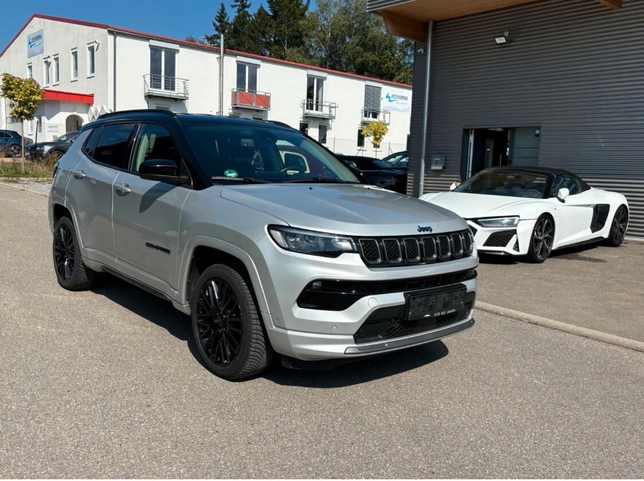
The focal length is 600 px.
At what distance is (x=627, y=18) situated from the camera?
1126 cm

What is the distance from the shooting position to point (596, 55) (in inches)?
460

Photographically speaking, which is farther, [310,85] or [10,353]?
[310,85]

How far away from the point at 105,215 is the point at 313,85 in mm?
41300

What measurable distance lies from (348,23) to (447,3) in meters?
50.2

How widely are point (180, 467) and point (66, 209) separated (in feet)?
12.9

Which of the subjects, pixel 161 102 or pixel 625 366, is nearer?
pixel 625 366

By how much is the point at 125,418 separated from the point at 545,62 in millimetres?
11874

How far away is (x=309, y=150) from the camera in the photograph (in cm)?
515

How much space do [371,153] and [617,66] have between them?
3813 centimetres

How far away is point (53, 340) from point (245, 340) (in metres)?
1.79

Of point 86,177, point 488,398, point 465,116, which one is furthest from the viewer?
point 465,116

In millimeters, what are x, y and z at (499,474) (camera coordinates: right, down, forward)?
(852, 1122, 2875)

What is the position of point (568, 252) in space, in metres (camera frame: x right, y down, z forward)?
(3.99, 0.20, 9.68)

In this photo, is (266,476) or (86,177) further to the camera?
(86,177)

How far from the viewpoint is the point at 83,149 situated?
19.5ft

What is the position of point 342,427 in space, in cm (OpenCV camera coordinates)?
(11, 103, 329)

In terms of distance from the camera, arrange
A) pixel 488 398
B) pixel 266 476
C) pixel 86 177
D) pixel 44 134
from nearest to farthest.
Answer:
pixel 266 476 → pixel 488 398 → pixel 86 177 → pixel 44 134

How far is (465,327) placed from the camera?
13.3ft

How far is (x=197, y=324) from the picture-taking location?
4012mm

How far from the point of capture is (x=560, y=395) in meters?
3.89

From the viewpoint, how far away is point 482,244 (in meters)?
8.02

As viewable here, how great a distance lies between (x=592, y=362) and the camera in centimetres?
459
